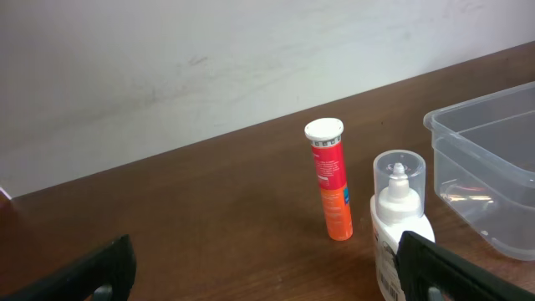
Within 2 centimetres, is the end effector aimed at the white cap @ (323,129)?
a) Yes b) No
b
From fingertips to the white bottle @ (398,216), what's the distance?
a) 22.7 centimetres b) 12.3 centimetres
b
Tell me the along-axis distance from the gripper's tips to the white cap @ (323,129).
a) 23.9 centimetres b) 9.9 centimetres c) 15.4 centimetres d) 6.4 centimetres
c
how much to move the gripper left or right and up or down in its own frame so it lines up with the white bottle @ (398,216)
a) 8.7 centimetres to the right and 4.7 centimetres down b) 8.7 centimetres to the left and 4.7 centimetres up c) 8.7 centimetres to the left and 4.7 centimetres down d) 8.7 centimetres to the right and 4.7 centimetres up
a
